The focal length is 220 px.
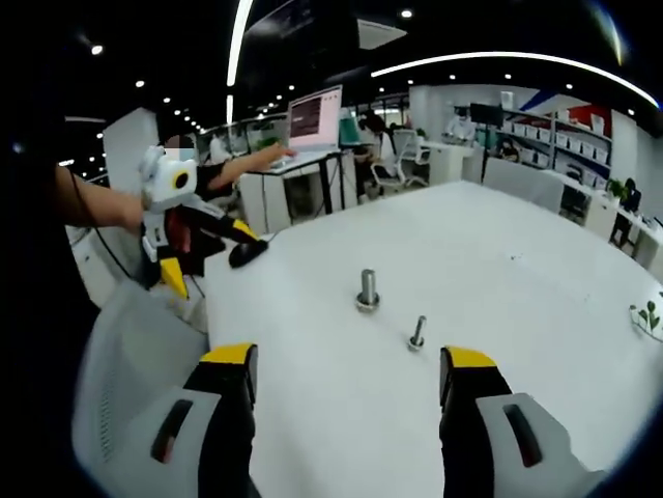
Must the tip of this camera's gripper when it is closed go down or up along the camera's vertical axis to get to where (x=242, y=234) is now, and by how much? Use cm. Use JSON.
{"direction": "up", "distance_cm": 8.9}

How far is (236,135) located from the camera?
369.4 cm

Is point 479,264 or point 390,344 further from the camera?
point 479,264

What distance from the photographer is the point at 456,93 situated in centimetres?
291.8

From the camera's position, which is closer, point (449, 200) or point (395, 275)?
point (395, 275)

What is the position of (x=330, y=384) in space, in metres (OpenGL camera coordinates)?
(-0.009, -0.148, -0.218)

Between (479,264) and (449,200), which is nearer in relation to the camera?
(479,264)

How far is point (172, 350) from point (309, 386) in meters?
0.185

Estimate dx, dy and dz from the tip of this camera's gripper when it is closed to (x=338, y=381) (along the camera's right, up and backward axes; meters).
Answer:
(-0.005, -0.083, -0.096)

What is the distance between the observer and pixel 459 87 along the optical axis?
2811 millimetres

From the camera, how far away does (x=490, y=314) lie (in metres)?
0.266

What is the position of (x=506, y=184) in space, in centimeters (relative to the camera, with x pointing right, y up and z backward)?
(78.2, 32.6, -77.4)

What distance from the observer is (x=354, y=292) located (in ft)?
1.155

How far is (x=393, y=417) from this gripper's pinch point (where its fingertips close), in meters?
0.127

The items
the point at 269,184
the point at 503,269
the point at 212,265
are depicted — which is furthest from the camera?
the point at 269,184

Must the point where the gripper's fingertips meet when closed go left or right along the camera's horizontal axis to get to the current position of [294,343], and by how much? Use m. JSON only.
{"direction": "left", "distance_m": 0.063}

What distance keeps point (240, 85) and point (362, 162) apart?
3364 mm

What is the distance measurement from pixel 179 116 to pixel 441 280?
5297mm

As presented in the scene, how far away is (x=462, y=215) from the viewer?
1.890ft

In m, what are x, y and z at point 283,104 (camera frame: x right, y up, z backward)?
(-1.120, 3.002, -3.581)

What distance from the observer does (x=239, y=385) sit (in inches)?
2.68

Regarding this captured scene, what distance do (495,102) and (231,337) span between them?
456.7cm

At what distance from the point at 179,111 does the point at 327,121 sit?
4661mm

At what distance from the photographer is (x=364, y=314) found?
30.7 centimetres

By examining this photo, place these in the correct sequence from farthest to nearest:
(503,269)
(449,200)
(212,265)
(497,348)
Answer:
(449,200)
(212,265)
(503,269)
(497,348)

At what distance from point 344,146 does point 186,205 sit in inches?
64.43

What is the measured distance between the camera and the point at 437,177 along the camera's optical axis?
2759mm
